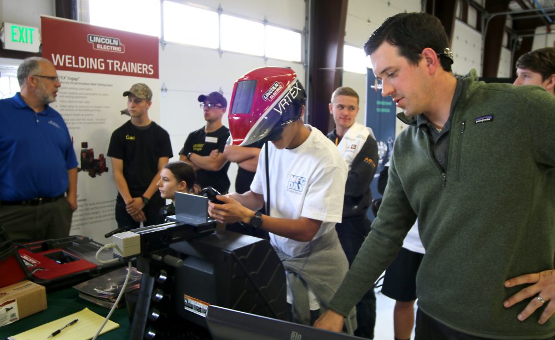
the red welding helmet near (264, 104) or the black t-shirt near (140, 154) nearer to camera The red welding helmet
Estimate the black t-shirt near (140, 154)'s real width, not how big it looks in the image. 1.6 ft
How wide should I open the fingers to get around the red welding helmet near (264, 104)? 0.7 ft
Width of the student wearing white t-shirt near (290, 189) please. 1.6 ft
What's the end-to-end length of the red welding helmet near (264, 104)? 1.1 ft
